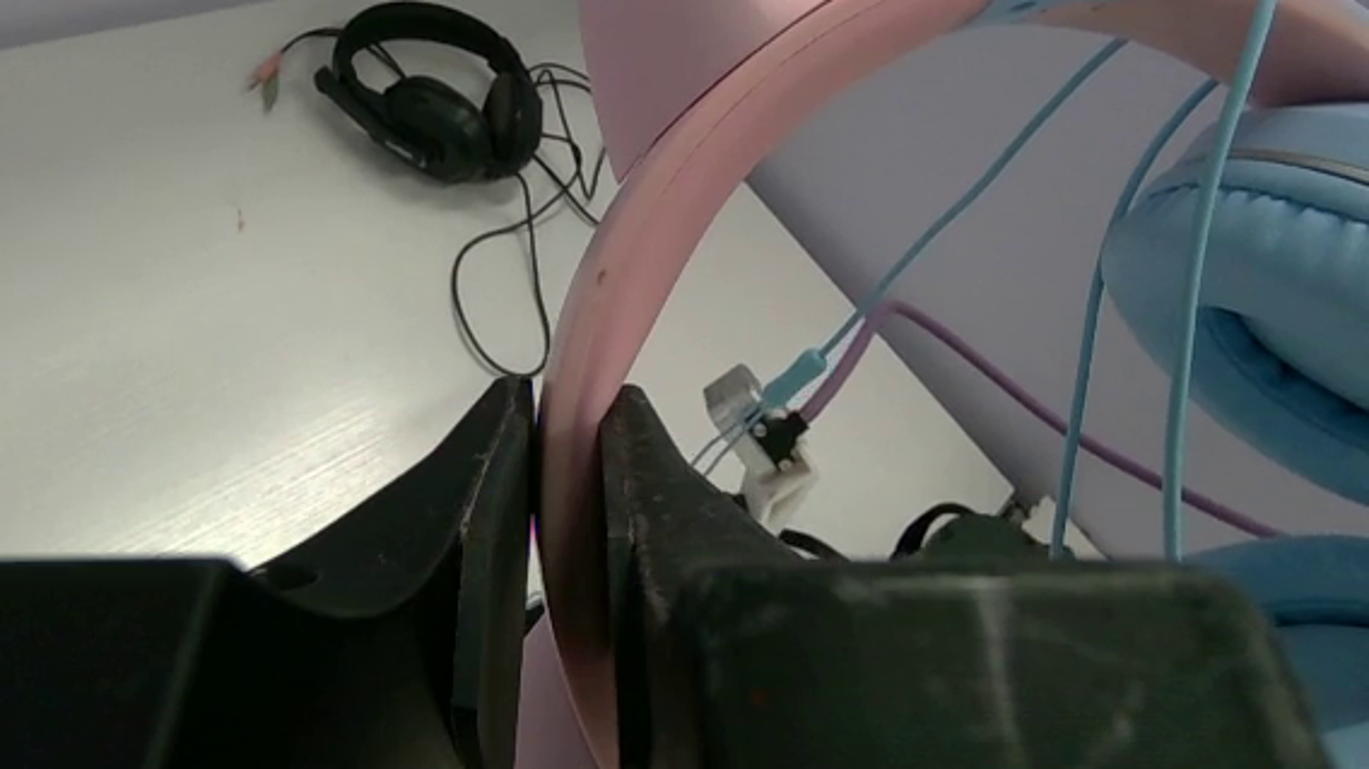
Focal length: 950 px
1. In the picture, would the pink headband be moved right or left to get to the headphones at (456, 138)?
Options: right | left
left
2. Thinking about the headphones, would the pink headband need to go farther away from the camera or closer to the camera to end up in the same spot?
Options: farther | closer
farther
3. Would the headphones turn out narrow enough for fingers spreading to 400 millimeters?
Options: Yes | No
Yes
